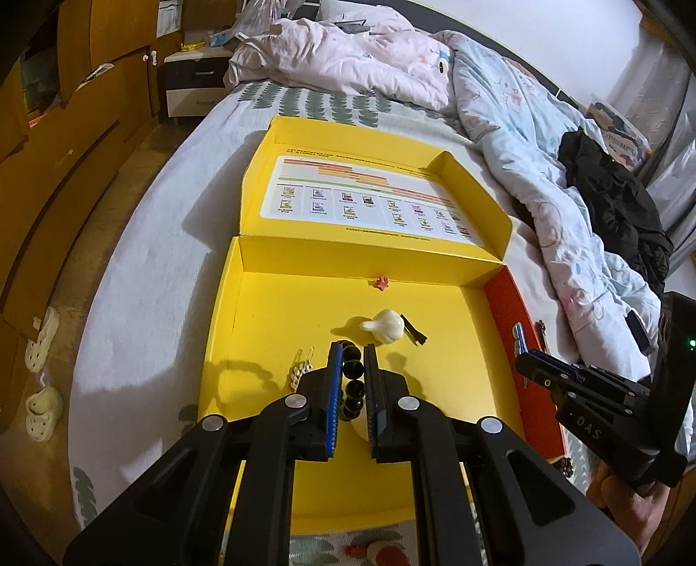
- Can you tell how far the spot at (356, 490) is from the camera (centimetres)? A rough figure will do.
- 18 centimetres, roughly.
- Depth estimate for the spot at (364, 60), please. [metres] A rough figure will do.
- It's roughly 0.57 metres from the lens.
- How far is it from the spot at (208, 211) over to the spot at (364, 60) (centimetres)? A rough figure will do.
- About 65 centimetres.
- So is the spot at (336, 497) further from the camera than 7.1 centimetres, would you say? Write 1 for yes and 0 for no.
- 1
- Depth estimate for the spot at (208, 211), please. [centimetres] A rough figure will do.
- Close to 30 centimetres.
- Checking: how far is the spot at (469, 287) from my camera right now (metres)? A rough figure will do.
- About 0.35 metres.
